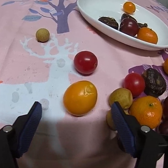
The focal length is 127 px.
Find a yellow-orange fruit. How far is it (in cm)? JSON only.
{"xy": [80, 97], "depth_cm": 11.8}
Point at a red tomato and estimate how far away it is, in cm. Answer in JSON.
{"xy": [85, 62], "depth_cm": 15.8}
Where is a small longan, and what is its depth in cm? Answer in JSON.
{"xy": [42, 35], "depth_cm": 19.7}
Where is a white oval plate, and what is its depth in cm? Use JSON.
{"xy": [98, 4], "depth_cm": 31.9}
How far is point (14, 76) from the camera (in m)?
0.153
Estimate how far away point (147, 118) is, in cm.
11.5
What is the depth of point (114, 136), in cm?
12.3
